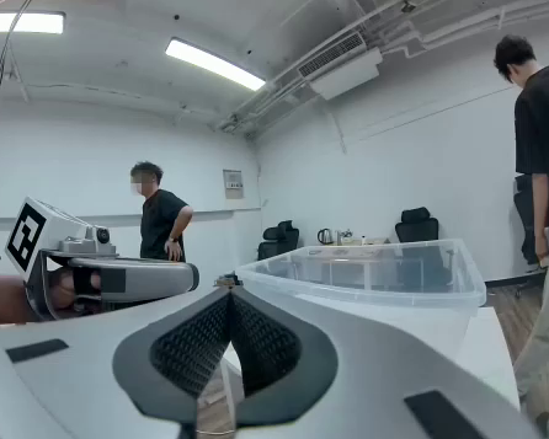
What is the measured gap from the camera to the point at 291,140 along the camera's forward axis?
320.1 cm

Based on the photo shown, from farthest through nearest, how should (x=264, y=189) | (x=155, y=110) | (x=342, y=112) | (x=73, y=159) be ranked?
(x=264, y=189)
(x=342, y=112)
(x=155, y=110)
(x=73, y=159)

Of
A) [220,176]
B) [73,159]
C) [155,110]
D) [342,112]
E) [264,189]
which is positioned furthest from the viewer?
[264,189]

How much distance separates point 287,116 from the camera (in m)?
3.093

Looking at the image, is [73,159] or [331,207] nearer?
[73,159]

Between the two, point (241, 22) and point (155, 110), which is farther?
point (155, 110)

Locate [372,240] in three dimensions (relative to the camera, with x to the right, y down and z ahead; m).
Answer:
(1.273, 0.286, 2.404)

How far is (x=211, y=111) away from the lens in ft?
8.211

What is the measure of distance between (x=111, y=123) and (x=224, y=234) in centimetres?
246.6

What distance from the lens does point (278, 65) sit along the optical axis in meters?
2.285

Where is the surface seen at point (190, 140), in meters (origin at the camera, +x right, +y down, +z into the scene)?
(-1.334, -1.270, 2.625)

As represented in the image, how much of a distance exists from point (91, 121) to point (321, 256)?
3.008 metres

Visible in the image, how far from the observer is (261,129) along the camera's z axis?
346.4 centimetres

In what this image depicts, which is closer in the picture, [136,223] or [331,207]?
[136,223]

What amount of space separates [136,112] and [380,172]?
3.597 m

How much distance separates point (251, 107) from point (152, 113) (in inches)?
66.37

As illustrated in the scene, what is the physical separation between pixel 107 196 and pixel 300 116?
3264 millimetres

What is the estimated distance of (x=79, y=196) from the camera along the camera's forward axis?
1473 millimetres

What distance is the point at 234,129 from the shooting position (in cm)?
316.7

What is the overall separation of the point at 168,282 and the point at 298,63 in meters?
2.522

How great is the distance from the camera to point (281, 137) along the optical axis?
10.871 ft

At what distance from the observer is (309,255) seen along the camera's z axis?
2.939 feet

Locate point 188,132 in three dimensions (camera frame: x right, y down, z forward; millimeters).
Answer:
(-1363, -1425, 2610)
